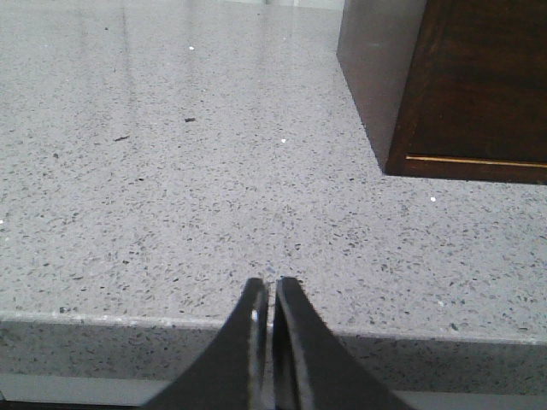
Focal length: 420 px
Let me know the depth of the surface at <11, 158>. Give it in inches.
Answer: 10.3 inches
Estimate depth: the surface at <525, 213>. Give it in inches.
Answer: 9.6 inches
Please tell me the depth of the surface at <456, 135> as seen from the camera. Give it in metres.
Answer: 0.250 metres
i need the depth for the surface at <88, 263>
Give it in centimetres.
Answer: 19.2 centimetres
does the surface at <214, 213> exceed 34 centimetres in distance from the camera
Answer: no
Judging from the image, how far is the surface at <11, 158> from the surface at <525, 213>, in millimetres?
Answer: 307 millimetres
